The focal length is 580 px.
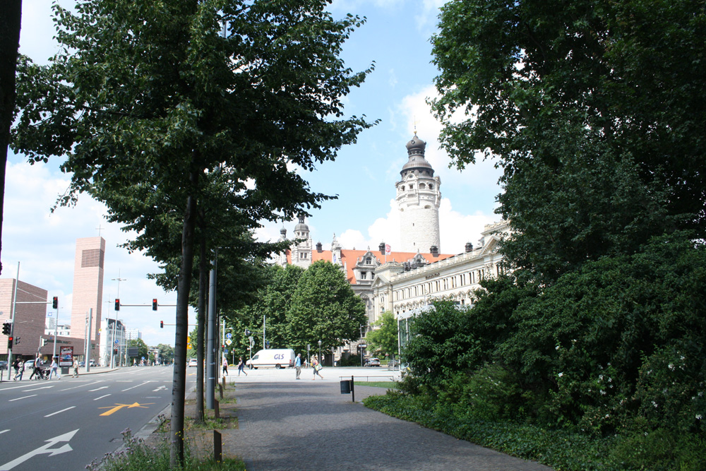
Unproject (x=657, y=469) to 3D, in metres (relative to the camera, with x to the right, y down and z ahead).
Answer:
(3.89, 2.99, 7.36)

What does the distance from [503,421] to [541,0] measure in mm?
12474

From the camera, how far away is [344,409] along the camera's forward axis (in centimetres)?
1739

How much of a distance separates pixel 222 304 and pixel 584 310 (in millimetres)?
17561

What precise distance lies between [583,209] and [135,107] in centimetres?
1055

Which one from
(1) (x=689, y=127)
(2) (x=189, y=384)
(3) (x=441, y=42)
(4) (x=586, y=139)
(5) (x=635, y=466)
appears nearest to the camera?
(5) (x=635, y=466)

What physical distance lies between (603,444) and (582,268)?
4140 mm

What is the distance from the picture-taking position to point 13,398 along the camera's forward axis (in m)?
24.1

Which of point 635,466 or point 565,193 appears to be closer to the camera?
point 635,466

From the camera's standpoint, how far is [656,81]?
13.3 metres

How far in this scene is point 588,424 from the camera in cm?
967

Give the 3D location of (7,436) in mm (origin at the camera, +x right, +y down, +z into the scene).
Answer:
(-7902, 4585, 13164)

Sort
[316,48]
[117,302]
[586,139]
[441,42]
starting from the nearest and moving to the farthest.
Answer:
1. [316,48]
2. [586,139]
3. [441,42]
4. [117,302]

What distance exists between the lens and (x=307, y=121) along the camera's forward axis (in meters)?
9.59

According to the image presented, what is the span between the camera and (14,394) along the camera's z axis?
26734mm

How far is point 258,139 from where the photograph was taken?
30.3 ft

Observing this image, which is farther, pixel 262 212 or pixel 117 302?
pixel 117 302

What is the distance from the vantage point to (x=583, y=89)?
60.0 ft

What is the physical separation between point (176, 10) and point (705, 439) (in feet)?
30.0

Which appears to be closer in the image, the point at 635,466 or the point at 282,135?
the point at 635,466

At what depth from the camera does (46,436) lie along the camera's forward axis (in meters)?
13.1

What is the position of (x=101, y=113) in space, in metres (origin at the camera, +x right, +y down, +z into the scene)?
(-3.70, -1.80, 8.46)

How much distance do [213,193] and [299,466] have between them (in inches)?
247
